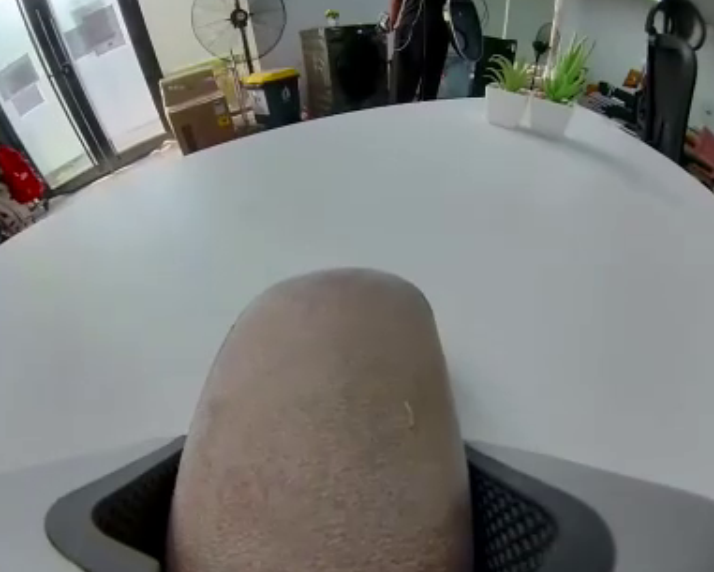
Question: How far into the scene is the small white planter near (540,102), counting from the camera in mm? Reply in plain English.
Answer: From the viewpoint of this photo, the small white planter near (540,102) is 270 mm away.

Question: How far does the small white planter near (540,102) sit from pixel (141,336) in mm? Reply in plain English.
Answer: The actual distance between pixel (141,336) and the small white planter near (540,102) is close to 432 mm.

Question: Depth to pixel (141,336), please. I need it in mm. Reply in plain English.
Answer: The camera is separated from pixel (141,336) by 130 mm.

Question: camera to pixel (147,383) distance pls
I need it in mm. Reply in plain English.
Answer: The camera is separated from pixel (147,383) by 112 mm.

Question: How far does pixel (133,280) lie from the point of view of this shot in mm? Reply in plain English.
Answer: Pixel (133,280) appears at a camera distance of 160 mm.

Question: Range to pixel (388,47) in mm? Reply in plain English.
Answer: Pixel (388,47) appears at a camera distance of 2010 mm.

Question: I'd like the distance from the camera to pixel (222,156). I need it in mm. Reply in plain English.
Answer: The z-distance from the camera to pixel (222,156) is 274 mm.

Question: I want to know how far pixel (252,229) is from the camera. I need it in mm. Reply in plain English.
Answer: The camera's distance to pixel (252,229) comes out to 189 mm.

